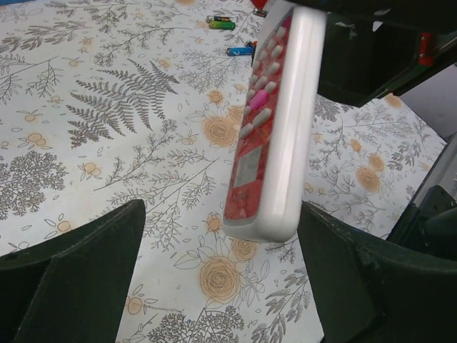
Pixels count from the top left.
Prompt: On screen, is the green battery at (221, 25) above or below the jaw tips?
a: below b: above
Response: b

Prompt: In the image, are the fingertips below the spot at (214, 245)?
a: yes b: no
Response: b

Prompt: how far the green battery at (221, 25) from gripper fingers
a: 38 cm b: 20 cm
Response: a

